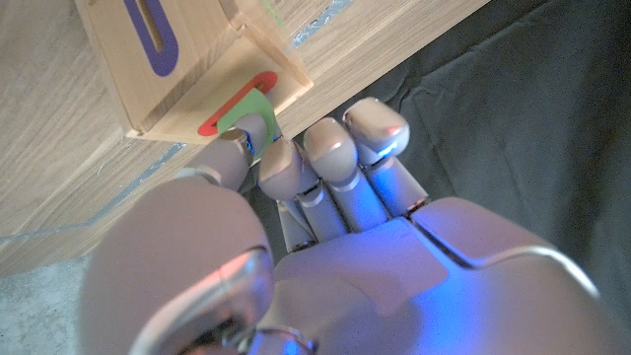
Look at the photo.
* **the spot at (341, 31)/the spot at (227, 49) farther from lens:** the spot at (341, 31)
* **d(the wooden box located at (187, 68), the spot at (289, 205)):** 8 cm
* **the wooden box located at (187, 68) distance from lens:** 10 cm
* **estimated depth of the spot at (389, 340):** 5 cm
